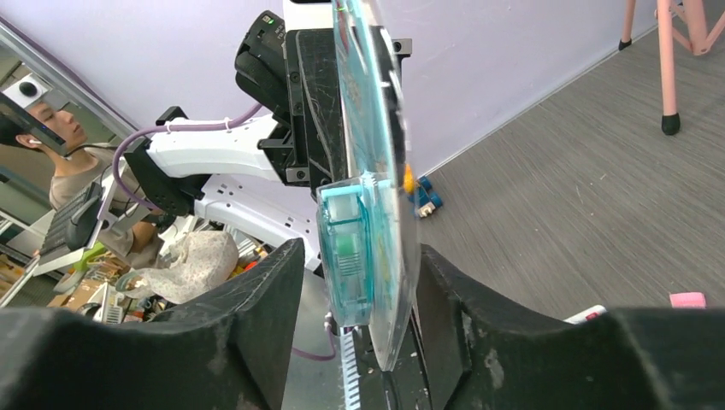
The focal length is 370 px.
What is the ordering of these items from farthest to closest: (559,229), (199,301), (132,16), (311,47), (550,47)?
1. (550,47)
2. (132,16)
3. (559,229)
4. (311,47)
5. (199,301)

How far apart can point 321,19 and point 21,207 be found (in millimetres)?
4273

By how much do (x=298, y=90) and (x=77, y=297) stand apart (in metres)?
3.718

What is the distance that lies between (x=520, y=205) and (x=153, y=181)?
0.528 metres

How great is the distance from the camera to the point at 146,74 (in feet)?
2.157

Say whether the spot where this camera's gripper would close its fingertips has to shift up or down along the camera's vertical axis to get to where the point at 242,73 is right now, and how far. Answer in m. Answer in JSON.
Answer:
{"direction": "up", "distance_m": 0.129}

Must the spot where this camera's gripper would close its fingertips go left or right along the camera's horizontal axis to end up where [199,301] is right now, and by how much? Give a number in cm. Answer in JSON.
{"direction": "left", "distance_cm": 3.5}

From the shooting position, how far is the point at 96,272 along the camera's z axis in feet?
10.742

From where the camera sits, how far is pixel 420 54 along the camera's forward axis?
27.66 inches

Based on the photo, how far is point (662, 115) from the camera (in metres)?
0.501

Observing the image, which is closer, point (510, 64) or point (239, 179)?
point (239, 179)

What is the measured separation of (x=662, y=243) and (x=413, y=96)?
1.609 ft

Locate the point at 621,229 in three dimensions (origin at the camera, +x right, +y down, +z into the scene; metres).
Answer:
(0.323, 0.029, 0.462)

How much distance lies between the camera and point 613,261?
44.2 cm

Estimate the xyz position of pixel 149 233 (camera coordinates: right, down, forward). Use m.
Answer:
(-0.843, 0.107, 1.437)

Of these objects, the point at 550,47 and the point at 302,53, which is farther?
the point at 550,47

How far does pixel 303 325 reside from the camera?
69.7cm

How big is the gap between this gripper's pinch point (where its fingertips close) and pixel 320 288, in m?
0.615

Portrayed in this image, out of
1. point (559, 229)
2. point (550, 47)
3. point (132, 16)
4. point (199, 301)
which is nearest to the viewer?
point (199, 301)

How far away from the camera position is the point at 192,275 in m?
0.849

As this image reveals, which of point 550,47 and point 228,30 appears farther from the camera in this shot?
point 550,47

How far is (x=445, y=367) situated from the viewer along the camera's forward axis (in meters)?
0.096

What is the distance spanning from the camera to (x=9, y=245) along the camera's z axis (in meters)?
3.255

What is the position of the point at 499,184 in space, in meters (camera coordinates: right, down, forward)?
(0.234, -0.039, 0.640)

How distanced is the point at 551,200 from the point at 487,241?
0.365 ft

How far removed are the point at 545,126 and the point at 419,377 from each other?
0.481 meters

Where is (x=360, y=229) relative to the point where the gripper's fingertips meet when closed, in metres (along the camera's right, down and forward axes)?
(0.002, -0.009, -0.027)
